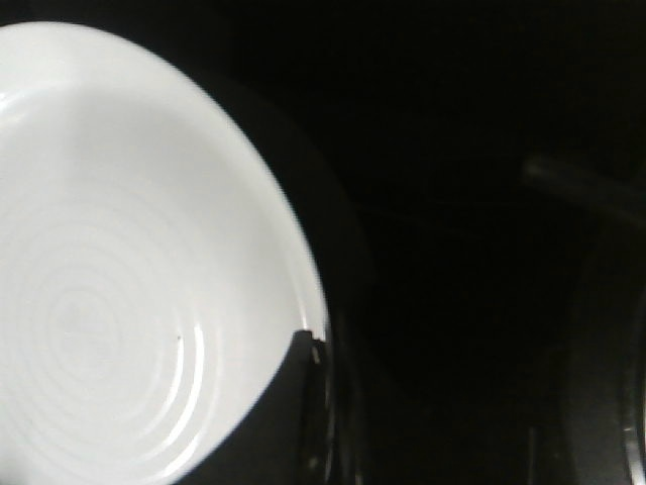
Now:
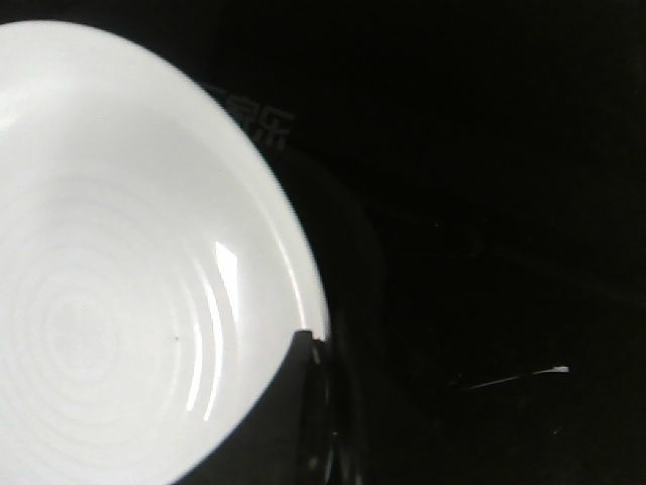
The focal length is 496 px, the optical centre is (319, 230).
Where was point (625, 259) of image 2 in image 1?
out of view
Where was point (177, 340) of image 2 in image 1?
moved
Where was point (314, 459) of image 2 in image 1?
on the gripper
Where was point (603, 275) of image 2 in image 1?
out of view
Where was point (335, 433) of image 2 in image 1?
on the gripper
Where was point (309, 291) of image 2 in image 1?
moved
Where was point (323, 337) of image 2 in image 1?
on the gripper
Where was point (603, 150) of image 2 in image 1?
out of view
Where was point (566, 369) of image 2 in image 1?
out of view
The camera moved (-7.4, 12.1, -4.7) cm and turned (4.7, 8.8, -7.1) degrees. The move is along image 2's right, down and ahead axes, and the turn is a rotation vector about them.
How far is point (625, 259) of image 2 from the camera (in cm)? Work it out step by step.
In image 1: out of view, so can't triangulate
Depth: about 16.9 cm
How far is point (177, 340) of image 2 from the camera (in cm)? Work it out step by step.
In image 1: it moved, so can't triangulate
Depth: about 13.8 cm
